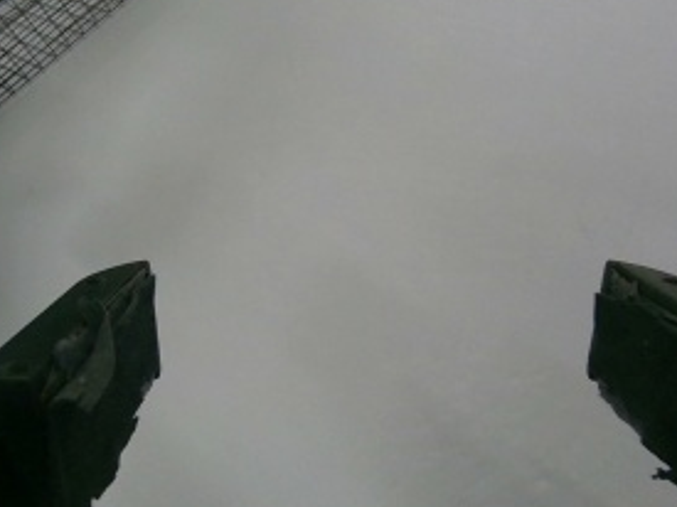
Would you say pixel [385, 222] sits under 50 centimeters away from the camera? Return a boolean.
true
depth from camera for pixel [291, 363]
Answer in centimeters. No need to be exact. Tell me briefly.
In camera coordinates, pixel [291, 363] has a depth of 19 centimeters.
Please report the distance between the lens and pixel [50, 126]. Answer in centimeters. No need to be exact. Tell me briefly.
The camera sees pixel [50, 126] at a depth of 33 centimeters.
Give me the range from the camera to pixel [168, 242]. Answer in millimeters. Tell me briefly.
Pixel [168, 242] has a depth from the camera of 244 millimeters.
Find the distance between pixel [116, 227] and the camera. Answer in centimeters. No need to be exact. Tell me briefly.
The z-distance from the camera to pixel [116, 227] is 26 centimeters.
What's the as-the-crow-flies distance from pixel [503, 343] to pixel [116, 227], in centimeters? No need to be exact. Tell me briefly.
Pixel [503, 343] and pixel [116, 227] are 19 centimeters apart.
